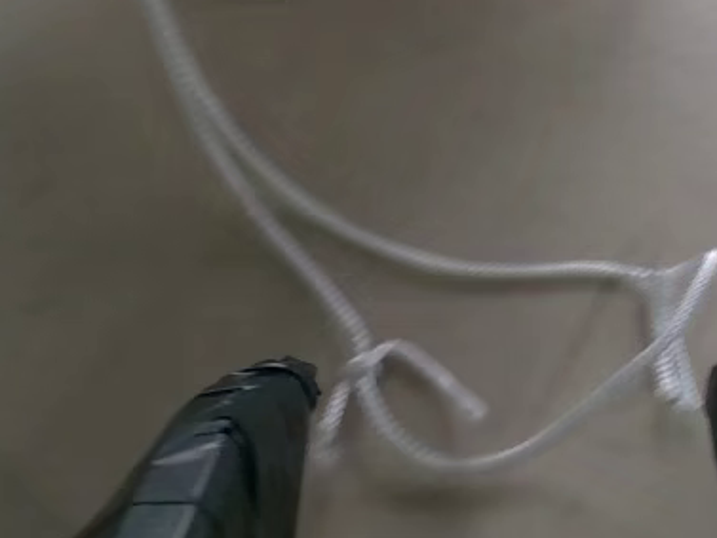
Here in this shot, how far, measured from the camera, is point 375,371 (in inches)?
5.89

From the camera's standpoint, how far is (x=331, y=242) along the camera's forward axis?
0.547 feet

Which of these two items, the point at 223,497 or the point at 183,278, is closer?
the point at 223,497

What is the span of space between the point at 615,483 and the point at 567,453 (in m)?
0.010

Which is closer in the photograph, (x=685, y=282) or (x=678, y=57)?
(x=685, y=282)

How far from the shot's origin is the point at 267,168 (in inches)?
7.01

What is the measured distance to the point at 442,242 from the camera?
16.8cm

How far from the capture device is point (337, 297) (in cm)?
15.9

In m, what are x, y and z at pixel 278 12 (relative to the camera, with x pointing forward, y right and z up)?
(0.210, -0.021, 0.070)

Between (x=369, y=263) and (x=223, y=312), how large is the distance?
0.107 feet

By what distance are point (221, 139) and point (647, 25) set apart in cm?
12.7

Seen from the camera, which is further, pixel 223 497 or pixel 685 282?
pixel 685 282

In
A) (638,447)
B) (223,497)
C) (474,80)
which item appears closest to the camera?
(223,497)

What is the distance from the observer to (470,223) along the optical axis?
0.172 meters

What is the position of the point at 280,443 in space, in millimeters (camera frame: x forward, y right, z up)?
(88, -9, -20)

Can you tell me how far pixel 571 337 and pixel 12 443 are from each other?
111mm

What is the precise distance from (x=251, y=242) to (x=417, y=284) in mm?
37

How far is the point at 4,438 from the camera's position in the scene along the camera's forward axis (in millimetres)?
143

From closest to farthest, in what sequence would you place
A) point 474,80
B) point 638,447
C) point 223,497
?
point 223,497
point 638,447
point 474,80

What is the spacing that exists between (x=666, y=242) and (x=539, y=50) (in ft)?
0.229

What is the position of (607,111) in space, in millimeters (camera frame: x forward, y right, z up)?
(194, 66, 42)

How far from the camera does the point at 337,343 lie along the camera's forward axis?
0.153 metres

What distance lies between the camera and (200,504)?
0.217ft
